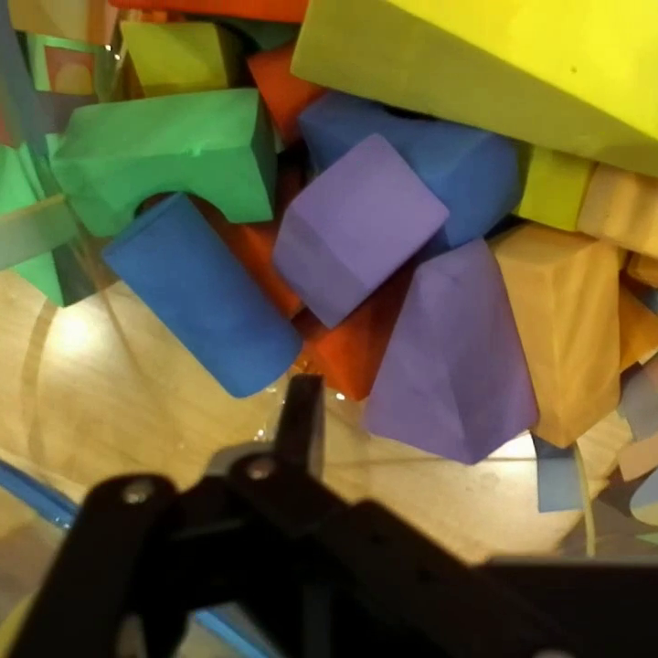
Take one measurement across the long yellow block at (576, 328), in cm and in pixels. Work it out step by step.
Real size ≈ 3.8 cm
Edge pixels: (521, 340), (617, 320)
Size in pixels = √((617 - 521)² + (340 - 320)²) = 98 px
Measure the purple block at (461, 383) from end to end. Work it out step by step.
Real size ≈ 7.4 cm
Edge pixels: (436, 454), (501, 276)
Size in pixels = √((501 - 436)² + (454 - 276)²) = 189 px
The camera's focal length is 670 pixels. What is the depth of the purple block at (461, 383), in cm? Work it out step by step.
Depth = focal length · real size / size in pixels = 670 · 7.4 / 189 = 26.2 cm
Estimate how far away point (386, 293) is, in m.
0.261
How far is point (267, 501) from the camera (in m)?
0.105
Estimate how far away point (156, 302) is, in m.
0.255
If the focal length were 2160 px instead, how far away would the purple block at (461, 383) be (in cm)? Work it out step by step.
Depth = focal length · real size / size in pixels = 2160 · 7.4 / 189 = 84.6 cm
